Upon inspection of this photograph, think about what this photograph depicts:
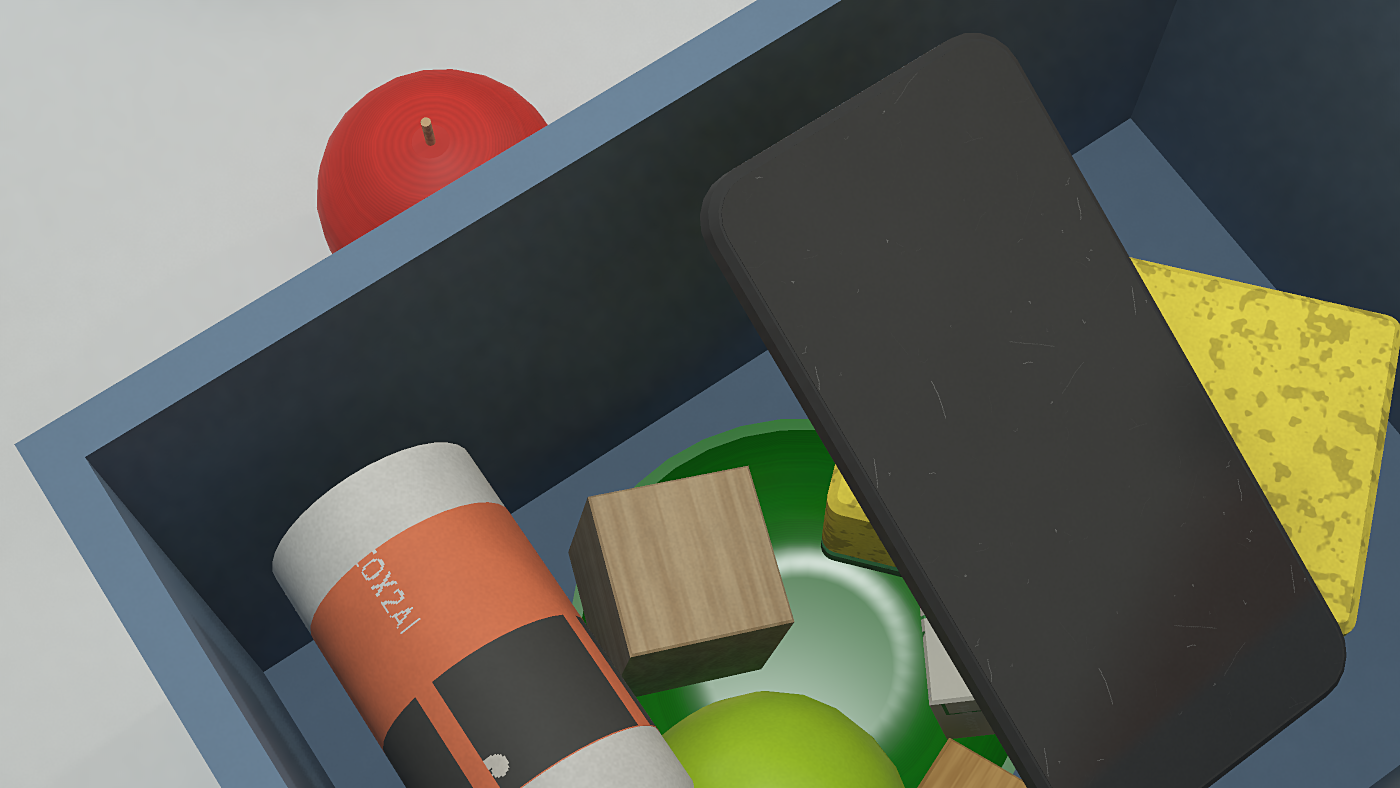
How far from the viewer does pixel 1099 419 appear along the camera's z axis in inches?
15.83

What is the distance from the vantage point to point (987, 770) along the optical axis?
47.5 cm

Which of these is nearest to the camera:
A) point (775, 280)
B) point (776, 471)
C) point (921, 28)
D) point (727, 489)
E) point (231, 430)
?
point (775, 280)

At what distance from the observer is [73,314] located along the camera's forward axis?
57.8 centimetres

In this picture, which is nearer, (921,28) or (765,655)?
(921,28)

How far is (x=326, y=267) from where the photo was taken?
397mm

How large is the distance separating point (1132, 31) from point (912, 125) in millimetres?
163

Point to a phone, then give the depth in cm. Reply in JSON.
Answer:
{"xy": [1024, 429], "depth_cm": 39.7}

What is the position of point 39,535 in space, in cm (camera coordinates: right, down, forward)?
(-17.3, 3.7, 55.6)

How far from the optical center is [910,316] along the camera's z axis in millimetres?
392

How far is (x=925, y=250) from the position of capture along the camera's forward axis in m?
0.394

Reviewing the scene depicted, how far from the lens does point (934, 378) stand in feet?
1.288

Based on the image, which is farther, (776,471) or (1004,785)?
(776,471)

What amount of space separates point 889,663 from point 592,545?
9.2 centimetres

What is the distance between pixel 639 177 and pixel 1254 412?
135 mm

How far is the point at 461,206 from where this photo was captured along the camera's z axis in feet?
1.316

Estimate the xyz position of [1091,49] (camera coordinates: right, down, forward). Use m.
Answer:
(0.098, -0.086, 0.529)

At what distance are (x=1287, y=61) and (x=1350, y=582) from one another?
0.145 meters
